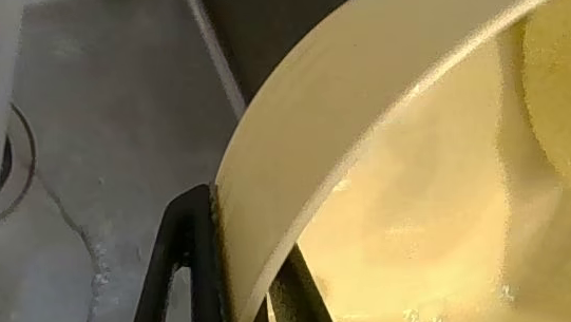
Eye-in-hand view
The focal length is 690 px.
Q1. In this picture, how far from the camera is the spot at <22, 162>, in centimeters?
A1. approximately 48.2 cm

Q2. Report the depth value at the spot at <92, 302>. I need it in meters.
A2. approximately 0.471 m

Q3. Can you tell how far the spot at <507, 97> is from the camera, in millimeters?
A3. approximately 170 mm

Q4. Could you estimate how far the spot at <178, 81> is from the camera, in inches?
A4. approximately 22.4 in

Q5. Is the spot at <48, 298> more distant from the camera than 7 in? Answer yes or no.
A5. yes

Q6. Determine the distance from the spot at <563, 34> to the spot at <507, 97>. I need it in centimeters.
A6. approximately 1.8 cm

